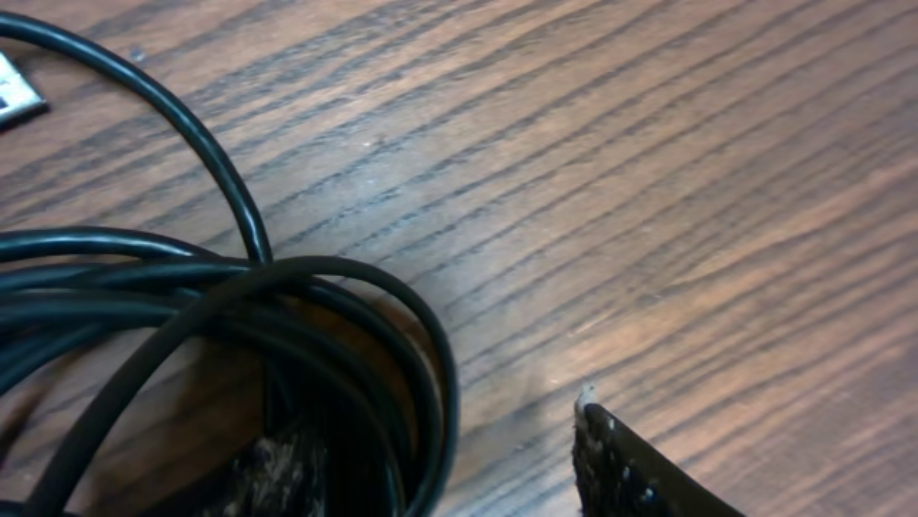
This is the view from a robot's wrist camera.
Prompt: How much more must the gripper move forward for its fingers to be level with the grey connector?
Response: 0.029 meters

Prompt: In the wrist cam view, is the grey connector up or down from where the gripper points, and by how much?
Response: Up: 0.058 meters

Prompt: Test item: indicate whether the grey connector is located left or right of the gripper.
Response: Left

